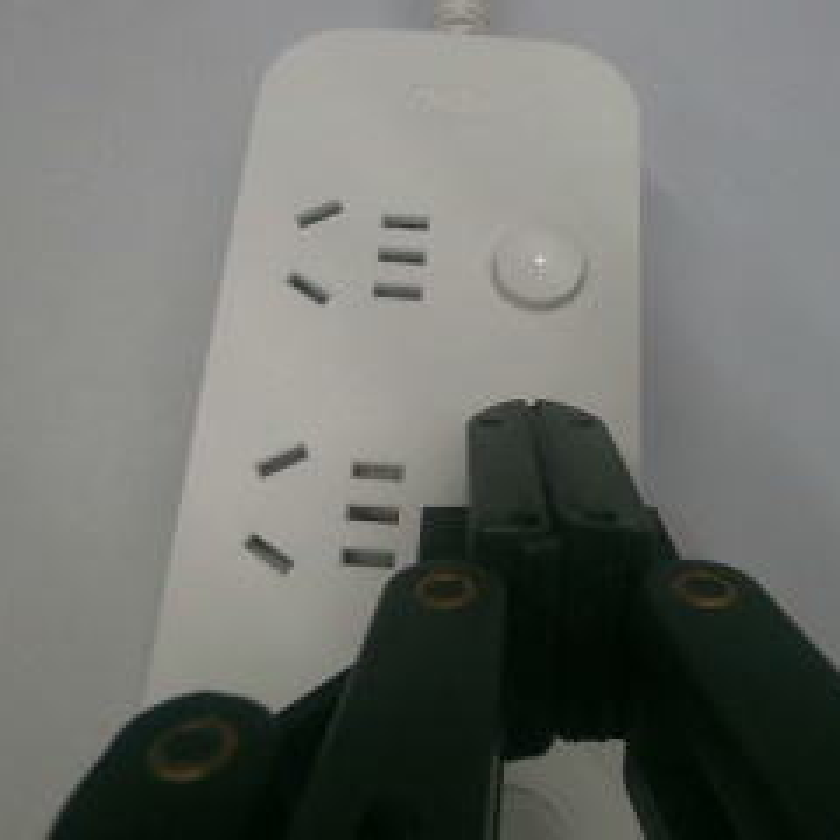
would the round switch be more than 3 centimetres across
no
Report the depth value at the round switch. I need it in cm. Roughly is fine.
The camera sees the round switch at a depth of 12 centimetres.
